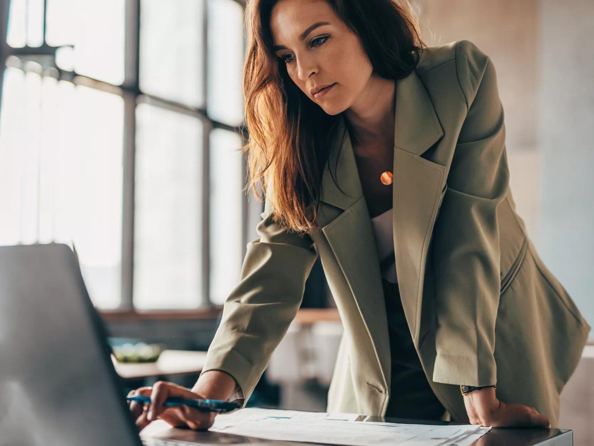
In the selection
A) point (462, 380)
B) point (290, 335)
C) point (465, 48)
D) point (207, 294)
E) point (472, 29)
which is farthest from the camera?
point (472, 29)

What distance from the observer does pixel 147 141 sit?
5577 mm

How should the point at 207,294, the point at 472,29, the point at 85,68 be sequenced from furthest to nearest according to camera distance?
the point at 472,29, the point at 207,294, the point at 85,68

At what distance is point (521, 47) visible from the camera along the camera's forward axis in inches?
294

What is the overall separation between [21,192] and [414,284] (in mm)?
3799

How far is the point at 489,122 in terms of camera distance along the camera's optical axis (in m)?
1.04

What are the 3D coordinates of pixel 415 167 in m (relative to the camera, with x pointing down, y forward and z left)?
(-0.08, 0.99, -0.17)

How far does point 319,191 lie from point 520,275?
0.33 m

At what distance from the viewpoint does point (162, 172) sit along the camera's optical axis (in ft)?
18.9

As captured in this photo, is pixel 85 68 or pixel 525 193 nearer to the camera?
pixel 85 68

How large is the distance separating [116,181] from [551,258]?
450 cm

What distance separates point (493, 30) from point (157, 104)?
4.08 meters

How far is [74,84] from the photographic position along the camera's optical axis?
481 cm

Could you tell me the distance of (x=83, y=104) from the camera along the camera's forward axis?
4956mm

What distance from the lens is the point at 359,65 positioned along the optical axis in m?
1.04

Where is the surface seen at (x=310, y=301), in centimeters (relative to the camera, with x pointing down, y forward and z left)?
(90, 783, -16)

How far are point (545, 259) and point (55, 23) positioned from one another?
17.0 feet

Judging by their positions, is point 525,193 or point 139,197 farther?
point 525,193

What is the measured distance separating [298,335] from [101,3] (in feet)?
10.1

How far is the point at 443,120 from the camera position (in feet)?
3.32

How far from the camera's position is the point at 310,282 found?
25.7 ft

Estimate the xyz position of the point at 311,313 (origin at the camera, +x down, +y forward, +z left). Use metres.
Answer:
(0.78, 5.88, -0.12)
